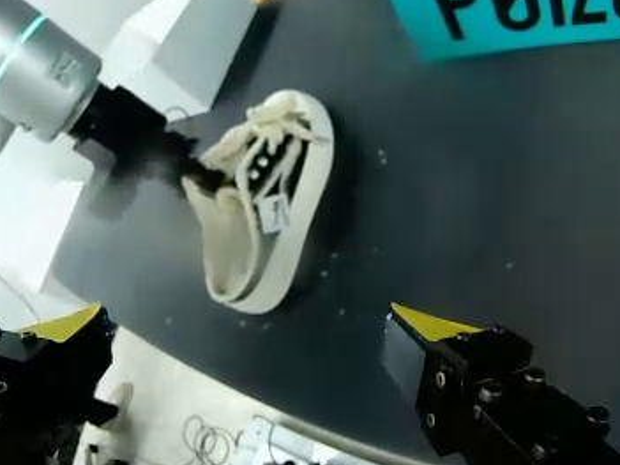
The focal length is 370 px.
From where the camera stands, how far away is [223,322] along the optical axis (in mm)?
400

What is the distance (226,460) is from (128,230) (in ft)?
3.16

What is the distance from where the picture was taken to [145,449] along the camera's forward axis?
1.30 m

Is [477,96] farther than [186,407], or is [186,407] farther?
[186,407]

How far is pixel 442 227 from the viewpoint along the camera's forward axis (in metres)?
0.31

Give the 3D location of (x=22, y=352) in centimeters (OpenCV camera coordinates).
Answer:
(-6.1, 3.0, 6.2)

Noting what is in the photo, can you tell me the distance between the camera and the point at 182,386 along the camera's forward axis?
1.36 meters

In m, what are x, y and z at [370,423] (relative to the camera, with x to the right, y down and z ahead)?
(0.054, 0.157, 0.278)

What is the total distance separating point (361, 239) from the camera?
354 millimetres

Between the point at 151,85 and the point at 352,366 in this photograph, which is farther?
the point at 151,85

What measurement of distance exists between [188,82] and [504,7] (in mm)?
489

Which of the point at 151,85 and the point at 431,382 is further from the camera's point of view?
the point at 151,85

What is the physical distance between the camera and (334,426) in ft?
0.95

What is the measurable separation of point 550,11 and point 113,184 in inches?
31.03

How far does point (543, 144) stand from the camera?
0.931 ft

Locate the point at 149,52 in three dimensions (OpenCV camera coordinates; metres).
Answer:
(-0.427, -0.485, 0.860)

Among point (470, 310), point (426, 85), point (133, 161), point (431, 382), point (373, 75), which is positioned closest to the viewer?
point (431, 382)

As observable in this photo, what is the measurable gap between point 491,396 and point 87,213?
0.84 meters

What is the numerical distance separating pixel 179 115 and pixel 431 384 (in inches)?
26.14

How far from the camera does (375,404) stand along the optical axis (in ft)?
0.93

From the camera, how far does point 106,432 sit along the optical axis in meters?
1.45

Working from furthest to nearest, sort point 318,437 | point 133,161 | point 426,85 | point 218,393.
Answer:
1. point 218,393
2. point 318,437
3. point 426,85
4. point 133,161

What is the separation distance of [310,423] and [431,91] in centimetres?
35.1
